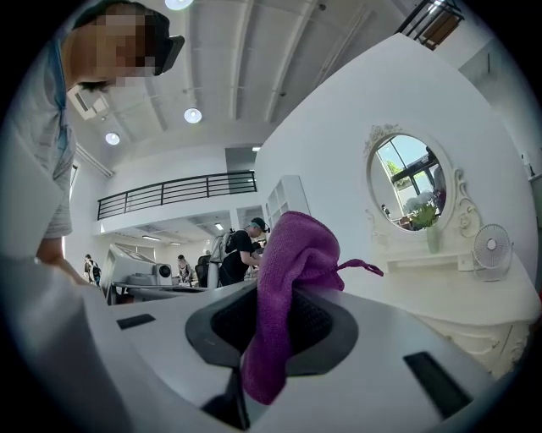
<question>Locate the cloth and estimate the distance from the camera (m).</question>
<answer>284,288, 0.09 meters</answer>
